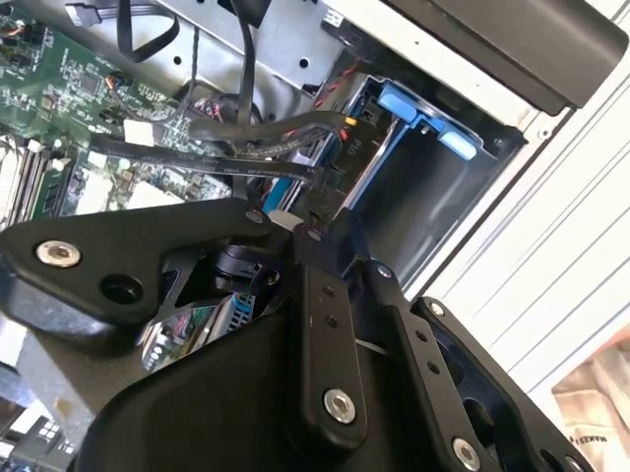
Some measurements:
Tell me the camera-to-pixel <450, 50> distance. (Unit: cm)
13.9 cm

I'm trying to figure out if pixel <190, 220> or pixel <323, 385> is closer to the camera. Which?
Pixel <323, 385>

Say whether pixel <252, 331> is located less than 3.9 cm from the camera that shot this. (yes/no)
No

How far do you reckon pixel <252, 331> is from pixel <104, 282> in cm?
3.0 cm

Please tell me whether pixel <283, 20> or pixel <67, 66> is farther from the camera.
Pixel <67, 66>

